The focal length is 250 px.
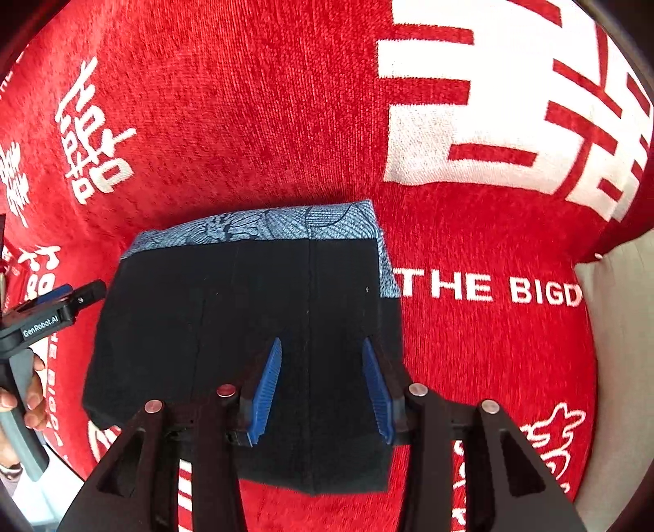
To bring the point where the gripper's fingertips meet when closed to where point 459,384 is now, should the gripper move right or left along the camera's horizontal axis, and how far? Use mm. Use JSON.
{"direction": "right", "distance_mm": 95}

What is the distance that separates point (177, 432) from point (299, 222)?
14.3 cm

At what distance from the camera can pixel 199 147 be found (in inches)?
5.61

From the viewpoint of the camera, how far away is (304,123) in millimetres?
129

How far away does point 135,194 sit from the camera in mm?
177

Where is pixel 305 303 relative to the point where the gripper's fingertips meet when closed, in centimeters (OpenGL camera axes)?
(-0.9, 2.3, -2.0)

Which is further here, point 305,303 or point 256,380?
point 305,303

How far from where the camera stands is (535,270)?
6.11 inches

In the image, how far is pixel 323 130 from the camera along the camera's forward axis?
13.3 centimetres

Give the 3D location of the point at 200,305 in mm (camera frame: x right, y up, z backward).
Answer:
(-82, -18, -161)

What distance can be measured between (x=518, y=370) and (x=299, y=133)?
0.742 ft

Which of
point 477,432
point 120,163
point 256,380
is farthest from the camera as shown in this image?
point 120,163

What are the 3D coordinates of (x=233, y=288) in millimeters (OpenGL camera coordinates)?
(-57, -6, -161)

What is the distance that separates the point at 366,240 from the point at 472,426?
12.3 centimetres

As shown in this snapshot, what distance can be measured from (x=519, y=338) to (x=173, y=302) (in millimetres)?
266

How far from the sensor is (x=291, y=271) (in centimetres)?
15.8

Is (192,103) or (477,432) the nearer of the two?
(477,432)

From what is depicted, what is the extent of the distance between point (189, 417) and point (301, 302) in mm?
94

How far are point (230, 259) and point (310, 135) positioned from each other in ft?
0.327

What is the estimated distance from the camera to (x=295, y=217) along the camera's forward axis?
6.70 inches

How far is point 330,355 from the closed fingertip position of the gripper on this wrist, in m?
0.010

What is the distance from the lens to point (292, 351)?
0.459 ft

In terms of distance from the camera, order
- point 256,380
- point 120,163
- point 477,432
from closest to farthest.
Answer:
point 477,432 → point 256,380 → point 120,163

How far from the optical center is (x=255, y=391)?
82 millimetres

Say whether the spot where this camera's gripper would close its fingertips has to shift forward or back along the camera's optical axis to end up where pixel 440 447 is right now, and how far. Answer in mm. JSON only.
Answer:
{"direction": "back", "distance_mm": 78}

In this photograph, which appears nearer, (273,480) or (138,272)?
(273,480)

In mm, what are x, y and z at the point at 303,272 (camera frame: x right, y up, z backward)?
(-10, 4, -157)
